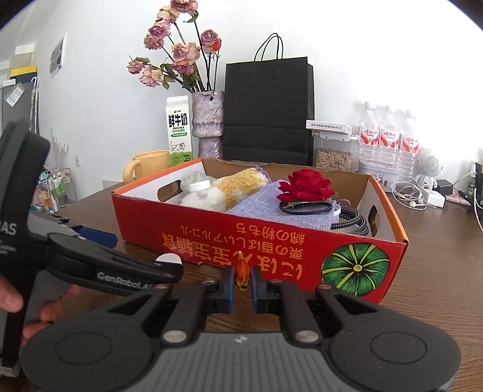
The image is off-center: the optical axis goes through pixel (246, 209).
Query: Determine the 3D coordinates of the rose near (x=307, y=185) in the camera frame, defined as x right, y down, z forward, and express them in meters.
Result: (0.067, -0.032, 0.219)
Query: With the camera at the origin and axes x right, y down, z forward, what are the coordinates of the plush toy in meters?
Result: (-0.018, -0.036, 0.307)
